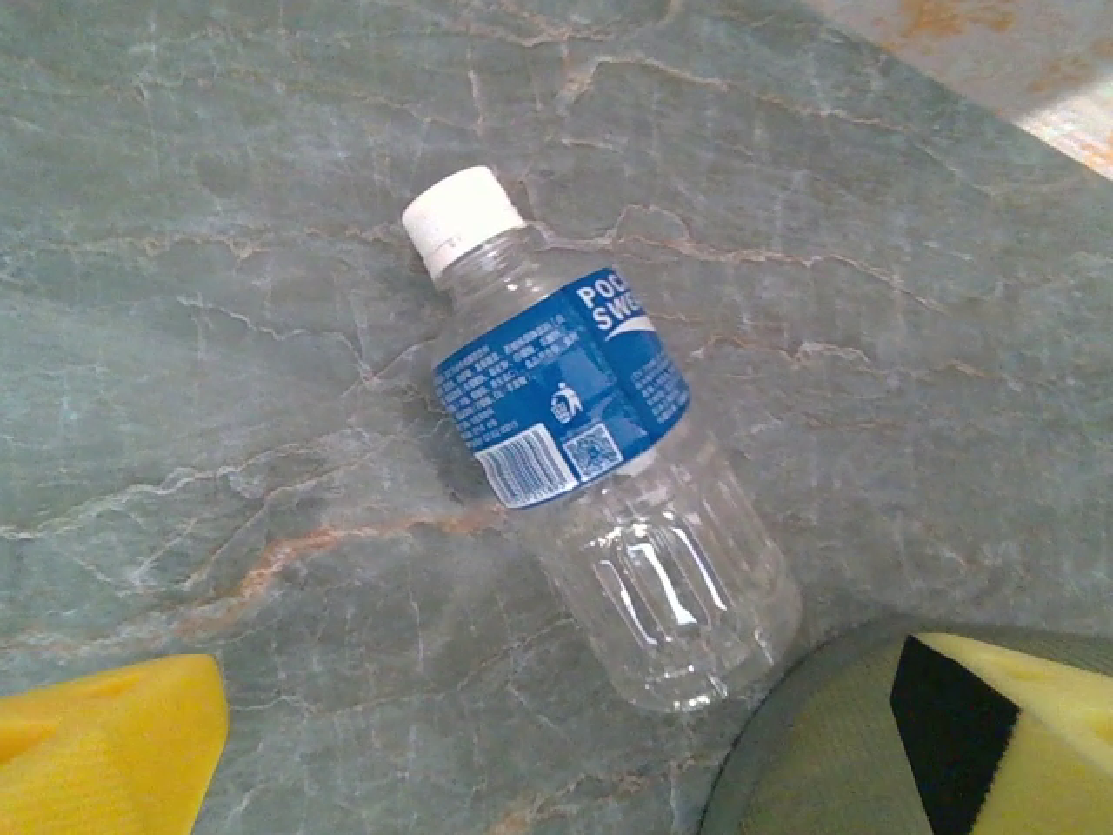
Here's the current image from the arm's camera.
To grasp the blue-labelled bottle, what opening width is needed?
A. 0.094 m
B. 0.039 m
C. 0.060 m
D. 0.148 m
C. 0.060 m
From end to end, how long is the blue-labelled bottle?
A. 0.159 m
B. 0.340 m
A. 0.159 m
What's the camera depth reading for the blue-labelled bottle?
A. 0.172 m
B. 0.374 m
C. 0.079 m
A. 0.172 m
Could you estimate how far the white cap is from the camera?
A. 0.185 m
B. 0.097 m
A. 0.185 m
